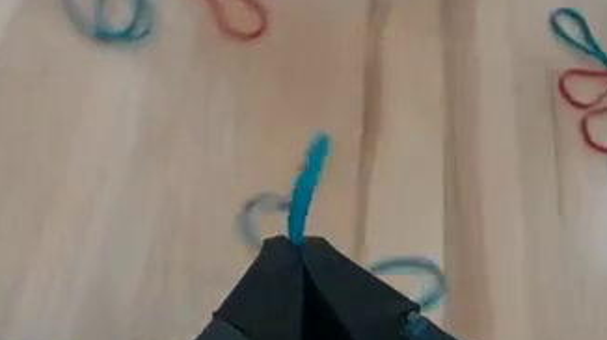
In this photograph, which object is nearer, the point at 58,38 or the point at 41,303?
the point at 41,303

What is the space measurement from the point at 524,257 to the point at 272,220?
134mm

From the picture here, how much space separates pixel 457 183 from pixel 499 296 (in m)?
0.061

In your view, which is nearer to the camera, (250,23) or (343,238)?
(343,238)

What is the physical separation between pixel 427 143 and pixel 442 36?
8.1 centimetres

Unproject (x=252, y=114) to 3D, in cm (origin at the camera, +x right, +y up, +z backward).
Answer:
(-2.7, 2.8, -30.6)

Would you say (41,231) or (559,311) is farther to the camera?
(559,311)

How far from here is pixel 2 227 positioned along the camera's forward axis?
0.785 feet

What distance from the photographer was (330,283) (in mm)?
85

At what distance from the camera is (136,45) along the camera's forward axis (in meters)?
0.301

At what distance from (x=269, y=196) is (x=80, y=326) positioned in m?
0.104

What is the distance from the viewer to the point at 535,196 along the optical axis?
0.343 metres

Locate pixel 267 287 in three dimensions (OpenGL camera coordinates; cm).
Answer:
(-0.5, -1.6, -8.2)

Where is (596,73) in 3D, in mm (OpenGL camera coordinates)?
(185, 62, -407)

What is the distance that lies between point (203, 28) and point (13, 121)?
11.1 centimetres

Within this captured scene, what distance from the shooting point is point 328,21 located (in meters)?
0.352

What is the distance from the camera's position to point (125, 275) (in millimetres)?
248

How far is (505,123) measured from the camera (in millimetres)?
361

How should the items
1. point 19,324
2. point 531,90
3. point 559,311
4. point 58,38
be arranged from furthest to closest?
point 531,90 → point 559,311 → point 58,38 → point 19,324

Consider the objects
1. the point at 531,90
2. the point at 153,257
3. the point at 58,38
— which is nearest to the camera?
the point at 153,257

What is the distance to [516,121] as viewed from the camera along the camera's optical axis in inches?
14.36

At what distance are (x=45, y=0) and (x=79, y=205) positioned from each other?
11.5cm

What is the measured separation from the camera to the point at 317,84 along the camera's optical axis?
32.8cm
